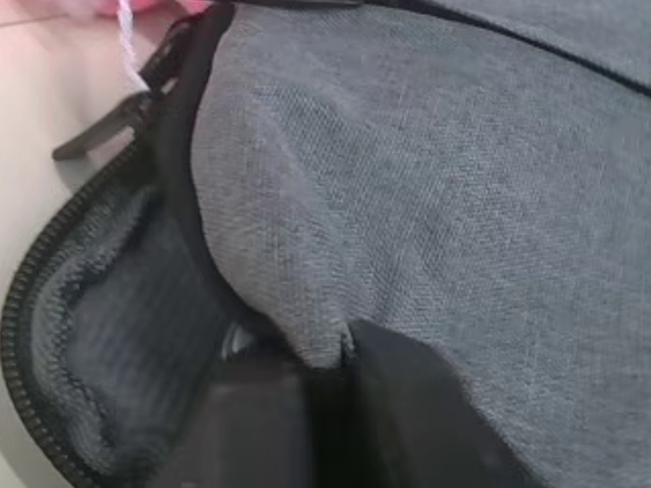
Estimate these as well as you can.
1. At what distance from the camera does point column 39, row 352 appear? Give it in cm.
11.2cm
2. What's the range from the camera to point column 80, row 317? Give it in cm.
11.6cm
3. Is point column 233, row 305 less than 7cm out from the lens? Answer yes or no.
No
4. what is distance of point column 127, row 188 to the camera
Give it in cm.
12.5cm
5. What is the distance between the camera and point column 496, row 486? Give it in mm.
67mm
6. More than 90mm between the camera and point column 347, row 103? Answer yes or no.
Yes
